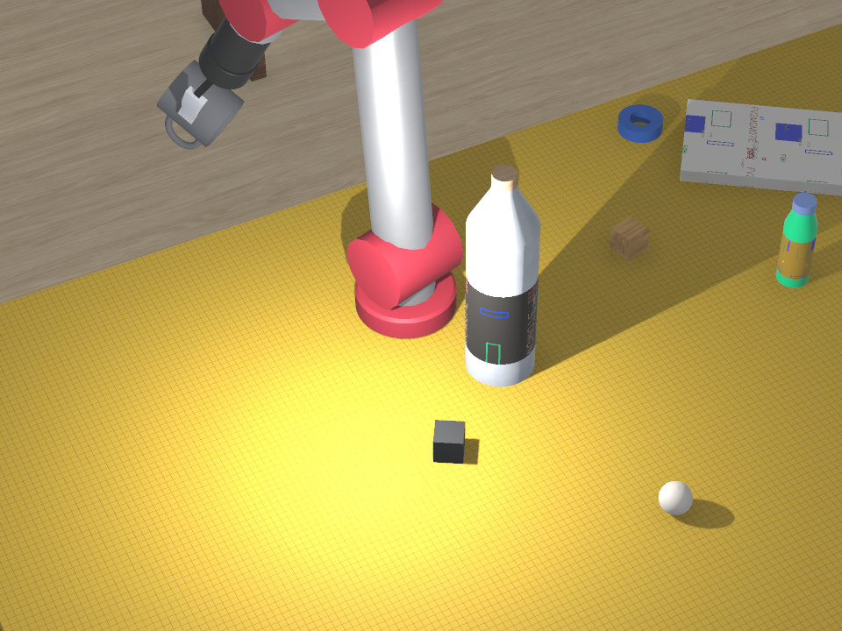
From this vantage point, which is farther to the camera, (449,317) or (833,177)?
(833,177)

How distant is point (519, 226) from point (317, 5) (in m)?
0.35

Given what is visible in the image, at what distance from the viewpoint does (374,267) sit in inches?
94.73

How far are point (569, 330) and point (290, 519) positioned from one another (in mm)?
462

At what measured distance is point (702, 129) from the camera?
2728 millimetres

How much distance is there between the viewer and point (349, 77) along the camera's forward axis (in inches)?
160.27

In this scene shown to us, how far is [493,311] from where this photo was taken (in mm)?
2310

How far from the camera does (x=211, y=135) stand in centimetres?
262.9

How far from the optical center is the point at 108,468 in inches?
90.99

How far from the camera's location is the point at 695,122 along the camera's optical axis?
2.74 m

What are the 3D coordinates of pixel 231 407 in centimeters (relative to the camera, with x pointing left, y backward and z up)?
(23.5, -238.0, -11.4)

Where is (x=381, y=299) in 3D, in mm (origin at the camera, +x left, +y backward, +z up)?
(49, -2433, 21)

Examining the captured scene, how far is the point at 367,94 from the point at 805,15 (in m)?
2.20

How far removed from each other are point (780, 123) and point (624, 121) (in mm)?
221

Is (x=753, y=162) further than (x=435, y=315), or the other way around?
(x=753, y=162)

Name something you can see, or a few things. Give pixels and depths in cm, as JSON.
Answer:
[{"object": "ball", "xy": [675, 498], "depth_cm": 222.3}]

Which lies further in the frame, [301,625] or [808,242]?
[808,242]

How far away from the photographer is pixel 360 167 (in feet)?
12.66
